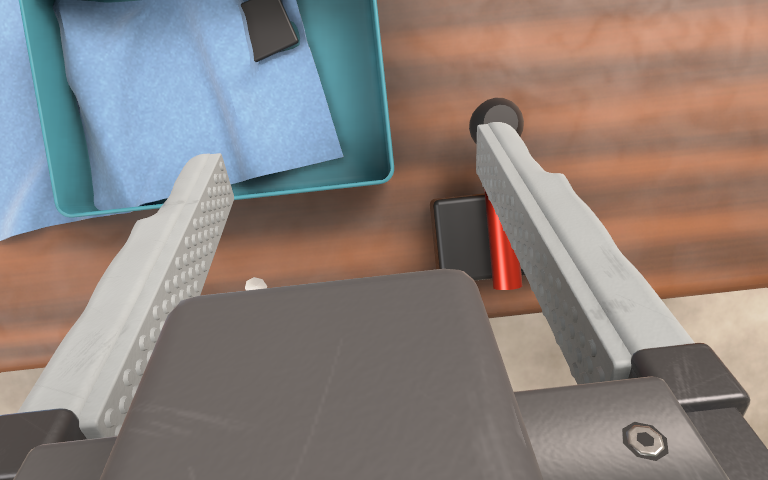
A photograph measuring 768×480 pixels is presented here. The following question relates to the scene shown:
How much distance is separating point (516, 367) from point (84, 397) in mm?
1189

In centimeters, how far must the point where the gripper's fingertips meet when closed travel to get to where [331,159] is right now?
20.9

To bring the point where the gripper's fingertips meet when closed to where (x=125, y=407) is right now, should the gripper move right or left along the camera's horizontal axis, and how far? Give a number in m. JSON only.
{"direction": "left", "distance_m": 0.034}

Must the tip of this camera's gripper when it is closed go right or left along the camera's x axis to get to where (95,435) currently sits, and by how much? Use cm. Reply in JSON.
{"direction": "left", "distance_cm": 3.5}

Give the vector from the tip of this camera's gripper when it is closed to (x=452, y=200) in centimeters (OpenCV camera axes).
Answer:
(5.8, -0.2, 18.6)

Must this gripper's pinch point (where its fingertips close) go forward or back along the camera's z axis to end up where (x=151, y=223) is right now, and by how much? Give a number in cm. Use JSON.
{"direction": "back", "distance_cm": 4.0}

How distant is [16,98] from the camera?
0.368 metres

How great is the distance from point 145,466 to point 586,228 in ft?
0.316

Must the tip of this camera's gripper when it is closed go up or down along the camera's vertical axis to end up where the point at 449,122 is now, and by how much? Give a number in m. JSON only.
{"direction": "up", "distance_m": 0.061}

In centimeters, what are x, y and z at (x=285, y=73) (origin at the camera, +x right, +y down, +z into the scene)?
(-7.1, -11.9, 36.5)

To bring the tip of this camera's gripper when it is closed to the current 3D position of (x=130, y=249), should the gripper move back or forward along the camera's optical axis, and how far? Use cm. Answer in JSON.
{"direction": "back", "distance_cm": 4.8}

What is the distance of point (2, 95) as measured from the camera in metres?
0.367

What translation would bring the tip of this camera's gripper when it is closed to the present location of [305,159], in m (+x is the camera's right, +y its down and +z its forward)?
(-0.047, -0.033, 0.204)

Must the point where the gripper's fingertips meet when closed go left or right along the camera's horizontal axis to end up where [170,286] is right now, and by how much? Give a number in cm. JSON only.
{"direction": "left", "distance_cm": 3.6}

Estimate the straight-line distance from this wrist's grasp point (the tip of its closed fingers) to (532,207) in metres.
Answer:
0.068

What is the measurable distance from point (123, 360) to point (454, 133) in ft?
1.045

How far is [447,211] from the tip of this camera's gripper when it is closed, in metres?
0.193

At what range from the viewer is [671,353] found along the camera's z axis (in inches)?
3.07

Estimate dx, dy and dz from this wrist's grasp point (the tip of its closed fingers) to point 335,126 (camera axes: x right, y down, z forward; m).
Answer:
(-0.025, -0.057, 0.205)

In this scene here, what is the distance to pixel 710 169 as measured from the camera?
38.2cm
